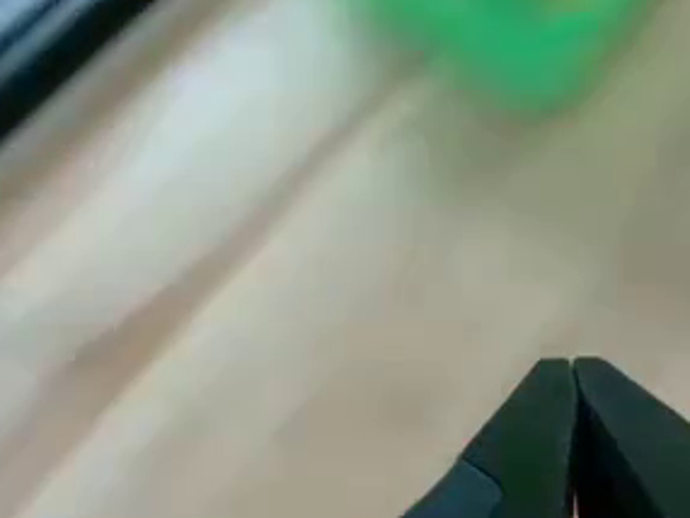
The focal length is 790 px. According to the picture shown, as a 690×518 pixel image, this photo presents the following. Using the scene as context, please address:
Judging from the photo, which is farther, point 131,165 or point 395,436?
point 131,165

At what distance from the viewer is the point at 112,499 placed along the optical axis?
22.7 centimetres

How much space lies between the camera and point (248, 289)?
0.809ft

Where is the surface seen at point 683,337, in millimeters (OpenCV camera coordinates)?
(97, 23, 212)

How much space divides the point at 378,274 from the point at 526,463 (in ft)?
0.556

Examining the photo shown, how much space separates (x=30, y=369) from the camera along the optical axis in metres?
0.249

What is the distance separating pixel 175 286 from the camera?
0.251 m

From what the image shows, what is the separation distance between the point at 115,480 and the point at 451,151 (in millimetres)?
137

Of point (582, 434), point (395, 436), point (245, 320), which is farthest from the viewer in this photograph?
point (245, 320)

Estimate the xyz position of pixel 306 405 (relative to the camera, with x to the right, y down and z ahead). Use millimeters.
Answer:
(-10, 41, 227)

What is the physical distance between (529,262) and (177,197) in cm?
11.4

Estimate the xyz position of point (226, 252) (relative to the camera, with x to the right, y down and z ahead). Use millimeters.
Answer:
(-35, -2, 253)

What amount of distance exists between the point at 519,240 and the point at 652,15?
100mm

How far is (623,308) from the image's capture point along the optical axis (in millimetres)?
219

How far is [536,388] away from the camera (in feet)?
0.297

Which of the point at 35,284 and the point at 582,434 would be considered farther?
the point at 35,284

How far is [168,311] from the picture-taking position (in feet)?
0.816

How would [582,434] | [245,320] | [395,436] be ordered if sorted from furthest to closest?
[245,320] → [395,436] → [582,434]

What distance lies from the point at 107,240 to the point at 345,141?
8.0 centimetres

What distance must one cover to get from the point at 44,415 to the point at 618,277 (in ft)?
0.555

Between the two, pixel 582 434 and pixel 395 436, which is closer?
pixel 582 434

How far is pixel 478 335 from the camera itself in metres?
0.225

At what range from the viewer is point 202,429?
0.231m
